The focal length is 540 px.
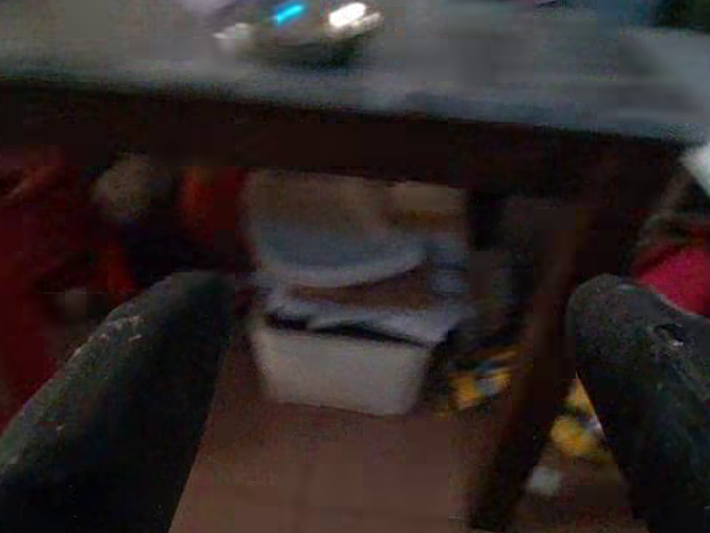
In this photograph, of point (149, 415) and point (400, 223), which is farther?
point (400, 223)

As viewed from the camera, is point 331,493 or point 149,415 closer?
point 149,415

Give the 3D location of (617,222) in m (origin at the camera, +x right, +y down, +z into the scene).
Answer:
(0.228, -0.038, 0.464)

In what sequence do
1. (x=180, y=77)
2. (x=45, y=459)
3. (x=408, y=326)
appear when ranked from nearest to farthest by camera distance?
(x=45, y=459), (x=180, y=77), (x=408, y=326)

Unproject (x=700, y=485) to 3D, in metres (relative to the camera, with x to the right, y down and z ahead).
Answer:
(0.041, 0.026, 0.062)

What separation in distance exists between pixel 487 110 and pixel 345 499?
0.722m

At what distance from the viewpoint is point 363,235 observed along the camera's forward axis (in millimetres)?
949

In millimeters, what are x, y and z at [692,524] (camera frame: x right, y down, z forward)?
(41, 31, 64)

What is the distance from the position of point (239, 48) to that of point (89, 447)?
1.469 ft

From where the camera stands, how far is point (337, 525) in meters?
0.869

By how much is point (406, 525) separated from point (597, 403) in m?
0.877

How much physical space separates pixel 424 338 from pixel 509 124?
53.0cm

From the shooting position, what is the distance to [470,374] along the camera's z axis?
0.995m

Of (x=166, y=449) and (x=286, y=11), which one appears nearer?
(x=166, y=449)

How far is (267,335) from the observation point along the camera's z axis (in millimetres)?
936

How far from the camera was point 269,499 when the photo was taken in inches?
35.66

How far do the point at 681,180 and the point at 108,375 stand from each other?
0.477 m

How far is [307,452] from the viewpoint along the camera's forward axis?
97.2cm

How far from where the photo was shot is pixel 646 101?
0.407 m

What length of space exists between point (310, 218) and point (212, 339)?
89.7 centimetres

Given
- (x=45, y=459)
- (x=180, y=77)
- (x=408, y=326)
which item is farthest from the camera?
(x=408, y=326)

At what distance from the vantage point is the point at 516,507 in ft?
2.728

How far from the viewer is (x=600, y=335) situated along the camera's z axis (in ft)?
0.288
